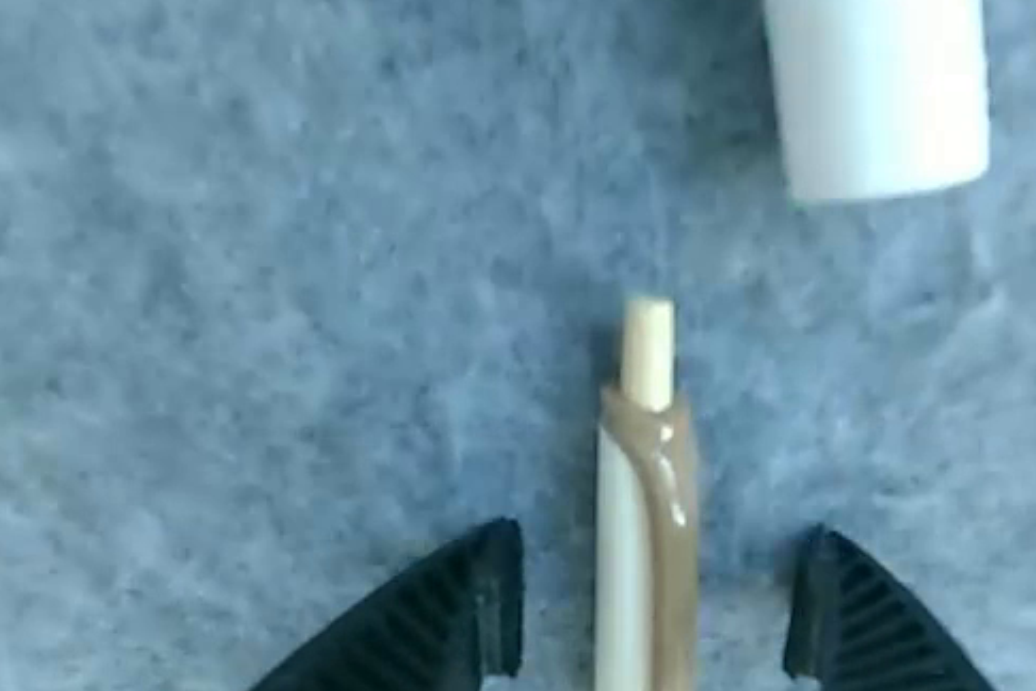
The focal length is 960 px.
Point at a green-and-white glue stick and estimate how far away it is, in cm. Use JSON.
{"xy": [872, 28], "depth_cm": 8.9}
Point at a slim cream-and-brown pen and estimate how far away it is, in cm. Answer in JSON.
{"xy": [644, 497], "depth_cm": 11.4}
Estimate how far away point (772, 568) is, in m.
0.122
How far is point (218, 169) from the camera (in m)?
0.110
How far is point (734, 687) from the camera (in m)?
0.126
